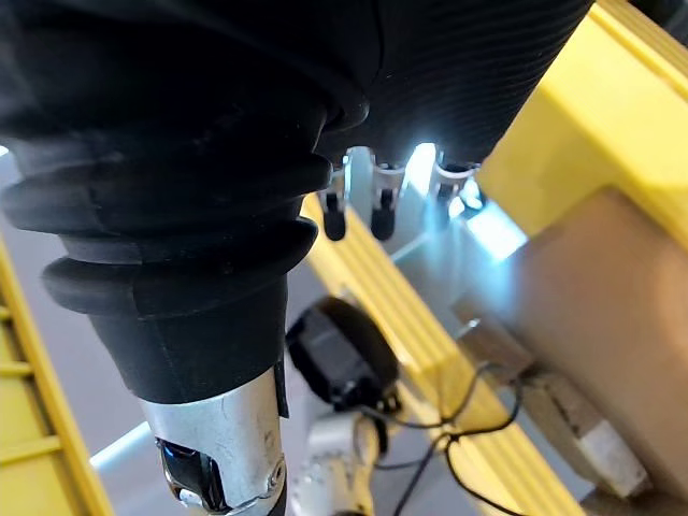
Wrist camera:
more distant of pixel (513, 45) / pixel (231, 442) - Pixel (231, 442).
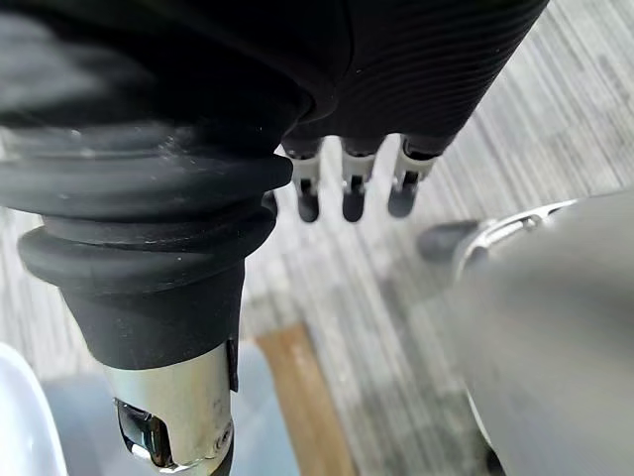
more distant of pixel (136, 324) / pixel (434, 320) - Pixel (434, 320).
